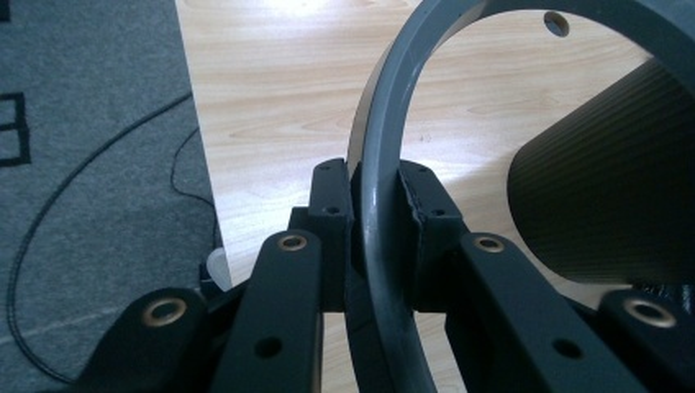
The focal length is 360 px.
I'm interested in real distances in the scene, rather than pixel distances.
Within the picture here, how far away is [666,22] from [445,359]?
1.029ft

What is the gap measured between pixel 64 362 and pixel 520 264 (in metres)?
1.01

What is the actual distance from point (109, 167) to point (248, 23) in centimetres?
71.6

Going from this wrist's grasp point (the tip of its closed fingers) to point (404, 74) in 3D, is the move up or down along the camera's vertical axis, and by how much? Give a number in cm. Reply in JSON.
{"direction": "up", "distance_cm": 3.6}

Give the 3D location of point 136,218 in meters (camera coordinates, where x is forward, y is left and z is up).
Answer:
(0.888, 0.528, -0.055)

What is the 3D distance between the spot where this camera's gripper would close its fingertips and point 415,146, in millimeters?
319

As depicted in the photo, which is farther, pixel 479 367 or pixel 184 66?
pixel 184 66

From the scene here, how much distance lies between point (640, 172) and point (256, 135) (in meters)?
0.35

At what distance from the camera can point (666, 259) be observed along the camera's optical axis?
30.0cm

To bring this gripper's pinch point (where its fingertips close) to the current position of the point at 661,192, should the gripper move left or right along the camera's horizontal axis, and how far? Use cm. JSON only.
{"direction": "right", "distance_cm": 23.8}

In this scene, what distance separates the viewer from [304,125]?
38.6 centimetres

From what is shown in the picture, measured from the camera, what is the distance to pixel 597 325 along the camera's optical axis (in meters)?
0.06

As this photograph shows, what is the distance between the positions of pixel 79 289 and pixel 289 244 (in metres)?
0.97

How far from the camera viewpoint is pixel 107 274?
0.83 metres

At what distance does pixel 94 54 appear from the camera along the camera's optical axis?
98.2 cm

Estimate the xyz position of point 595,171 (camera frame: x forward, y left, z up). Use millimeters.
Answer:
(324, -228, 23)

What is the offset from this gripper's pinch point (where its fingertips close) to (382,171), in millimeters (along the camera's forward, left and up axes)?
(-20, 1, 9)

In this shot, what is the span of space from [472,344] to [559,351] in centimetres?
1.8

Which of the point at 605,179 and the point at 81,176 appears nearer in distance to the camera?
the point at 605,179

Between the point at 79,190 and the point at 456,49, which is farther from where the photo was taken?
the point at 79,190

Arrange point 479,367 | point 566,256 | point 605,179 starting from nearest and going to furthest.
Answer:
point 479,367, point 605,179, point 566,256

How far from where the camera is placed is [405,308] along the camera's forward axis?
0.272 ft

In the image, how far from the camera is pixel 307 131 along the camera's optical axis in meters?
0.38

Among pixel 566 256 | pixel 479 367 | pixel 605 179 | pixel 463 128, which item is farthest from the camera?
pixel 463 128

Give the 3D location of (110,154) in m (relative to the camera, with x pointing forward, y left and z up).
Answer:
(0.915, 0.614, 0.109)

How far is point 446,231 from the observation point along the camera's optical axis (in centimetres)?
7.7

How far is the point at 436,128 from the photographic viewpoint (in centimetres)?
43.3
